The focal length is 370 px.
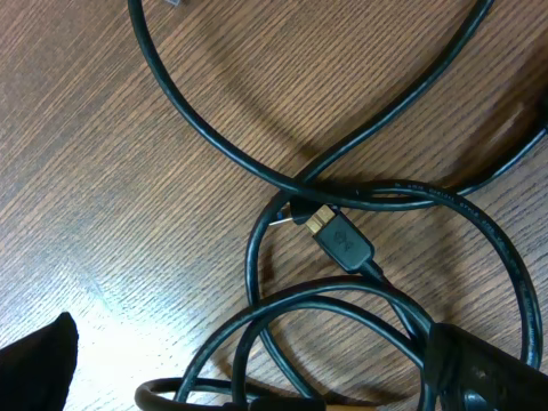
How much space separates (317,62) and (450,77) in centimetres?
5.4

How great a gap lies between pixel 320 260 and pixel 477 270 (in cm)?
6.3

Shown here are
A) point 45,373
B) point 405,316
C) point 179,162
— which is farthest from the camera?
point 179,162

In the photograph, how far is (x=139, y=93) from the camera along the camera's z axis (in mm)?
178

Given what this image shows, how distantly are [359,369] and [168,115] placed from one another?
144mm

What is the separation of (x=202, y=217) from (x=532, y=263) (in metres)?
0.14

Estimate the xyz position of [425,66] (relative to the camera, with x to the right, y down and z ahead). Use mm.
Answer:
(61, -57, 153)

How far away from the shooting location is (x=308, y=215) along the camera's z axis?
0.15 m

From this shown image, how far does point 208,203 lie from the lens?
6.80 inches

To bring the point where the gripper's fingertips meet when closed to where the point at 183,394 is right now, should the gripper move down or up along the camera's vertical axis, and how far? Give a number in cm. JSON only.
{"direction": "down", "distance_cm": 5.1}

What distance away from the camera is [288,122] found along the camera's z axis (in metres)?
0.16

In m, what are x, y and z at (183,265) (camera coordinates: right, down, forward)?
(-0.044, 0.029, 0.176)

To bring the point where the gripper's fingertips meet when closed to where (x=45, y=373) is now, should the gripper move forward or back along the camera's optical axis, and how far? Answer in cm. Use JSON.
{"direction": "back", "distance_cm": 1.7}

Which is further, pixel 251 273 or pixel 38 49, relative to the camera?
pixel 38 49

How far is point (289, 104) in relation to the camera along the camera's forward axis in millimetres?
164

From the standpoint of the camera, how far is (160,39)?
17.5cm

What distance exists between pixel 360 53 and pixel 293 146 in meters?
0.05

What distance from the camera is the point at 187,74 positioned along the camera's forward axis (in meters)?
0.17

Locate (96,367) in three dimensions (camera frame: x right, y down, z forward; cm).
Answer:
(-9.3, 8.4, 18.8)

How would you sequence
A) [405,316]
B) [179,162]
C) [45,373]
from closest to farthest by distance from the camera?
[45,373] < [405,316] < [179,162]

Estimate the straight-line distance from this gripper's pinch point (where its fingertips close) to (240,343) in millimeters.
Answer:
72

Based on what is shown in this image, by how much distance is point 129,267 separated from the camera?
18.2 centimetres

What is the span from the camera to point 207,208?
17.3cm

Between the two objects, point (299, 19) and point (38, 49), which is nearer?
point (299, 19)

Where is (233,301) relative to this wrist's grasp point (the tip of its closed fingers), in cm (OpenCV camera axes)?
(-1.4, 1.0, 7.7)

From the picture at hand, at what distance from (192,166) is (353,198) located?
76mm
